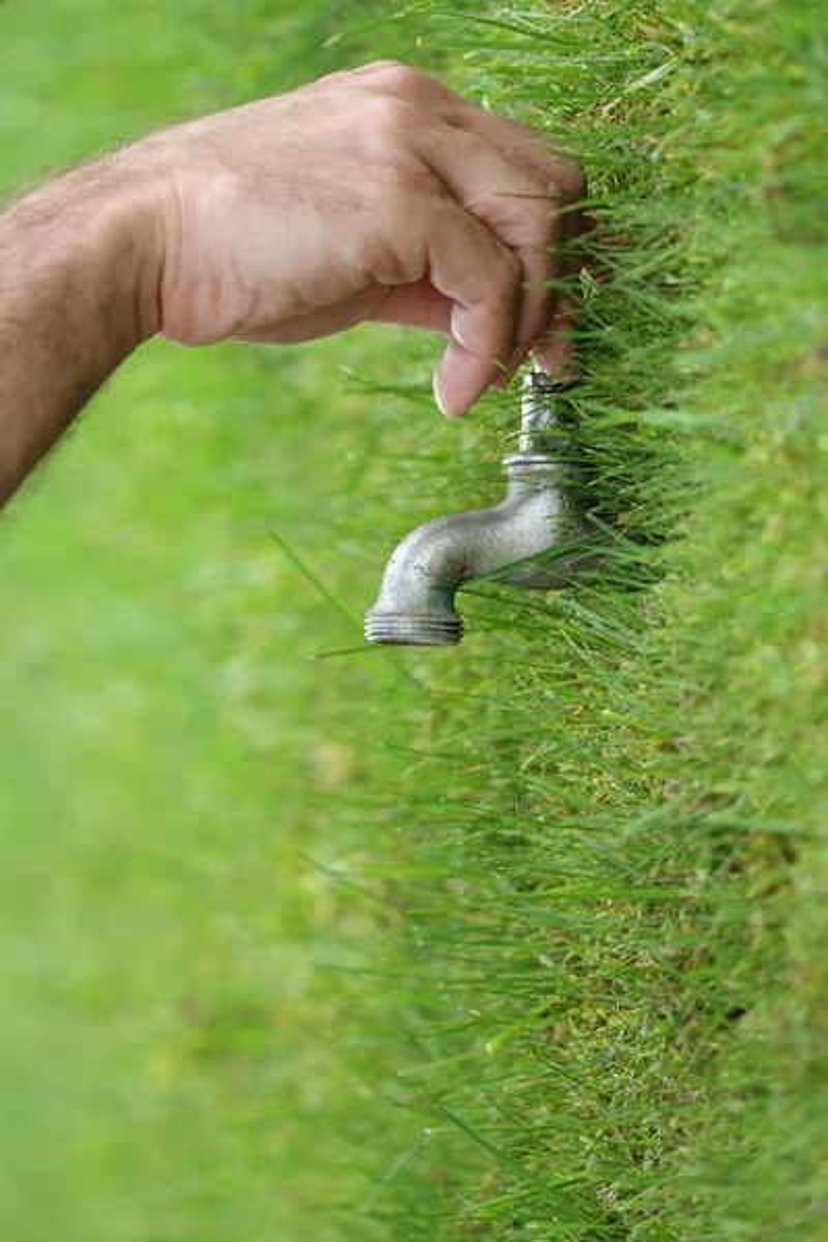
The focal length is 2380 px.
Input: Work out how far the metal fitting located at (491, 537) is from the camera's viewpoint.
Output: Somewhere near 605 millimeters.
